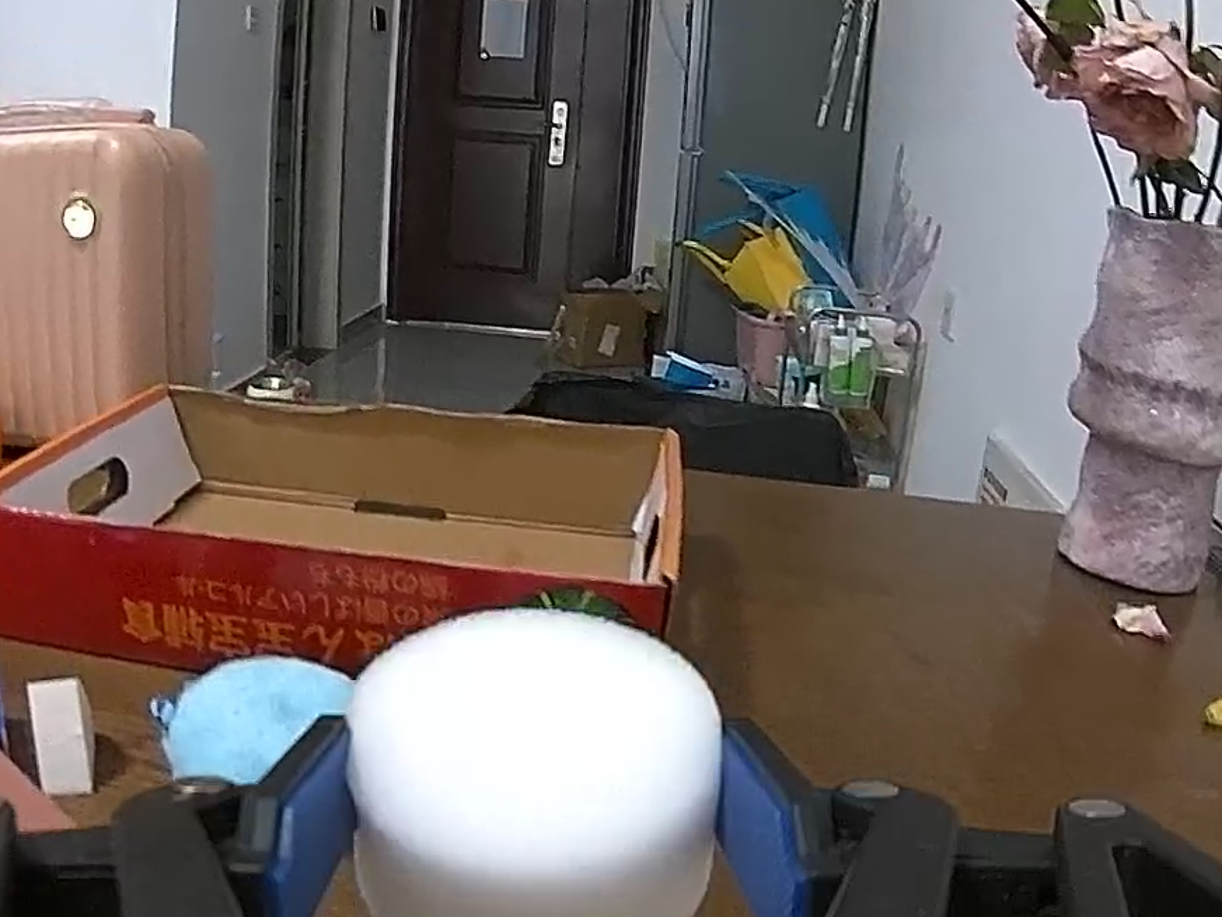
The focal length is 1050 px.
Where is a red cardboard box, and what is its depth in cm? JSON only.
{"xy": [250, 548], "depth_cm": 41.5}
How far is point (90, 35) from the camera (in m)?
2.605
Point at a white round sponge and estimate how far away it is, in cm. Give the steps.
Location: (530, 757)
Endpoints: (355, 800), (716, 800)
Apparent size = 716 - 355 = 361 px
Real size ≈ 4.5 cm
Distance = focal length * real size / apparent size = 1050 * 4.5 / 361 = 13.1 cm
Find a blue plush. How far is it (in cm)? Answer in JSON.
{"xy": [241, 712], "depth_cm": 35.3}
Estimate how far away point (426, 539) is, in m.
0.610
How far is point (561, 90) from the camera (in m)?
4.586
